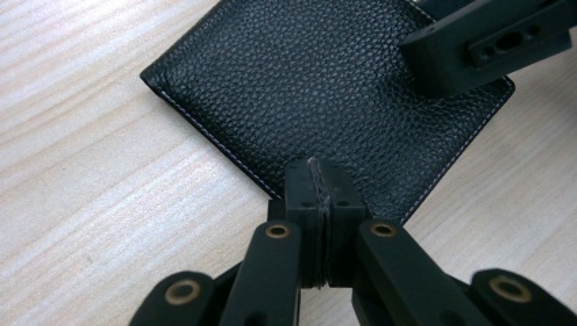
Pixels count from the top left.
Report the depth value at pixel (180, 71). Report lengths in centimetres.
11.5 centimetres
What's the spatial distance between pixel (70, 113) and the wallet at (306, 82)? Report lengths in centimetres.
9.9 centimetres
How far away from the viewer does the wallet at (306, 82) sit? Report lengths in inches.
4.8 inches
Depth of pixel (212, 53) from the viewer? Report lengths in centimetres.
11.8 centimetres
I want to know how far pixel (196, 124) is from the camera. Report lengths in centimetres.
11.6 centimetres
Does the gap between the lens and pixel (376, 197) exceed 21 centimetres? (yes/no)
no
